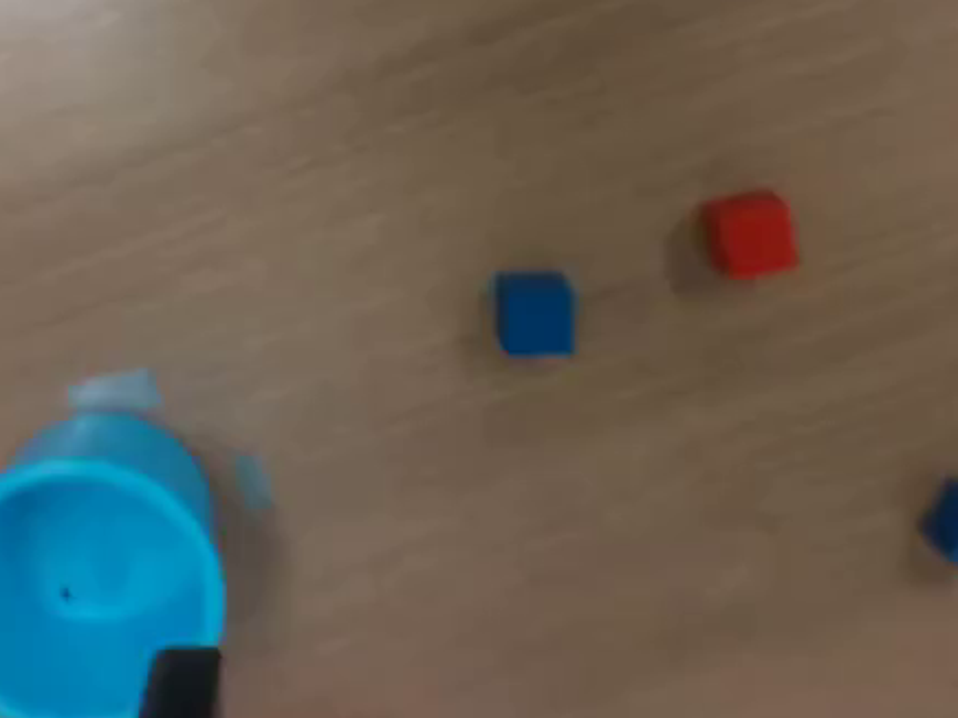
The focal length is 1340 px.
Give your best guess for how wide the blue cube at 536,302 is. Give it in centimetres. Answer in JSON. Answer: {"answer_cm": 2.8}
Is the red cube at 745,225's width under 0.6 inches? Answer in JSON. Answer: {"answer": false}
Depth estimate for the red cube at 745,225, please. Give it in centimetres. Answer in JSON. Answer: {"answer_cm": 48.6}
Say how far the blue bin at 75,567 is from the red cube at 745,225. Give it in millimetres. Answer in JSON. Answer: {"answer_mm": 284}
